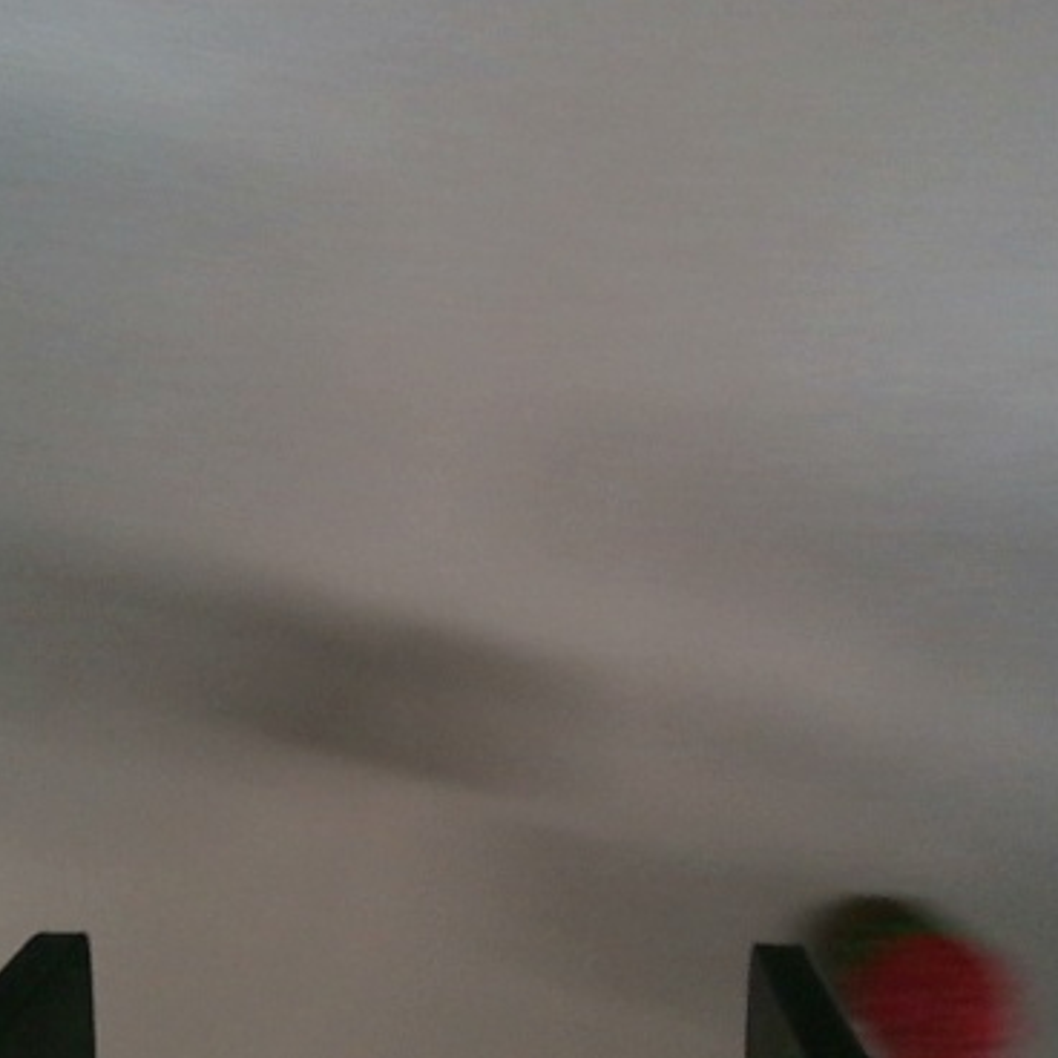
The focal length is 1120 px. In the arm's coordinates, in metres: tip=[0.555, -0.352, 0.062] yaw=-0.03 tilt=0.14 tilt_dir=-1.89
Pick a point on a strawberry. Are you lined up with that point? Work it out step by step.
Strawberry: at (938, 1001)
Spot straight below the gripper: (455, 812)
Error right in the image ~ 0.093 m
Error up in the image ~ -0.029 m
Image right, in the arm's axes = (cos(yaw), sin(yaw)) = (cos(-0.03), sin(-0.03)) = (1.000, -0.030)
Image up, in the arm's axes = (-sin(yaw), cos(yaw)) = (0.030, 1.000)
Move = error right * image right + error up * image up = 0.093 * (1.000, -0.030) + (-0.029) * (0.030, 1.000) = (0.092, -0.032) m
Goal = tip + move = (0.555, -0.352) + (0.092, -0.032) = (0.647, -0.384) m
Distance to move = sqrt(0.092**2 + (-0.032)**2) = 0.097 m
Lined up (within 0.02 m)? 0.097 >= 0.02, so no
